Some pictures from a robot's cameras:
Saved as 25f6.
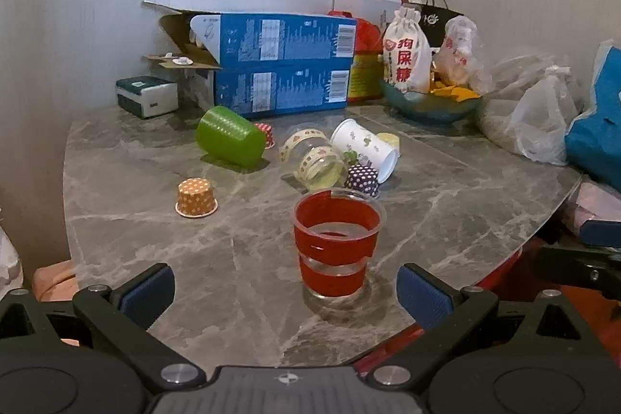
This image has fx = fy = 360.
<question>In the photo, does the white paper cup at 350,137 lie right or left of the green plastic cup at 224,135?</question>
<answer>right</answer>
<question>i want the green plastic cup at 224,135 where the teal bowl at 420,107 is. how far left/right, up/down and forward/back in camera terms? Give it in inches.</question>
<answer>13.8 in right, 3.5 in up, 7.8 in forward</answer>
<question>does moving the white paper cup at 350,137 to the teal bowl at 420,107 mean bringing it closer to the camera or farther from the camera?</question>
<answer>farther</answer>
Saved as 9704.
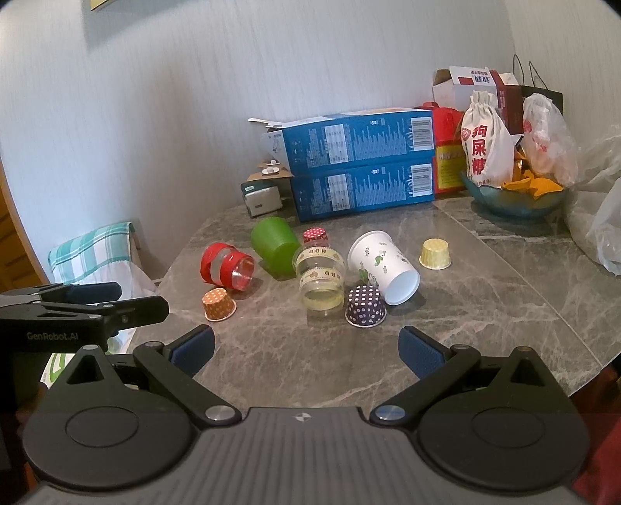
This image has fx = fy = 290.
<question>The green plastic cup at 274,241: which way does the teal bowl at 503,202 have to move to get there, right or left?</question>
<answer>left</answer>
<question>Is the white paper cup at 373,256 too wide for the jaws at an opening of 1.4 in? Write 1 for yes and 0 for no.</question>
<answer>1</answer>
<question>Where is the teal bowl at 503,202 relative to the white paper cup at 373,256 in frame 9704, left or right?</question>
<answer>right</answer>
